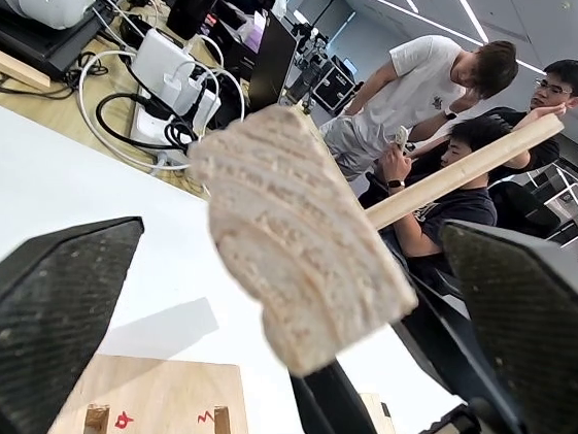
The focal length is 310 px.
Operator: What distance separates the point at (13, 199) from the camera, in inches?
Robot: roughly 10.7 inches
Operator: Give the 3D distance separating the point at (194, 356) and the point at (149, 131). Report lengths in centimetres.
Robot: roughly 31.8 centimetres
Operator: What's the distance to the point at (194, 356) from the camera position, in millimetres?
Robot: roughly 283 millimetres
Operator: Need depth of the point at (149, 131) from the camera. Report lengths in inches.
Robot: roughly 17.7 inches
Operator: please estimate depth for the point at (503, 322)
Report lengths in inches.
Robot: roughly 2.6 inches
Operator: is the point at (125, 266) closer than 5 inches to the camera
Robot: yep
